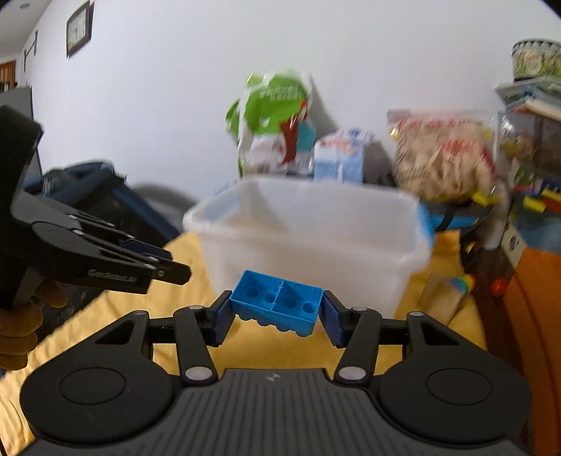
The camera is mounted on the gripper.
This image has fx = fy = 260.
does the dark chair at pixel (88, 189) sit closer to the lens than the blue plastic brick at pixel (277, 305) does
no
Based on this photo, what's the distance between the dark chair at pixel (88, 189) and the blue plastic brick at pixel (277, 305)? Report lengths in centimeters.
About 61cm.
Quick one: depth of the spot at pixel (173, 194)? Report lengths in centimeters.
It's roughly 98cm from the lens.
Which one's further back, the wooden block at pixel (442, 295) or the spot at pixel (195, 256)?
Looks like the spot at pixel (195, 256).
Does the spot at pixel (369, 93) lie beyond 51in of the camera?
no
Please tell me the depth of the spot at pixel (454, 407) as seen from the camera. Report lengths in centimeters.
About 4cm from the camera.
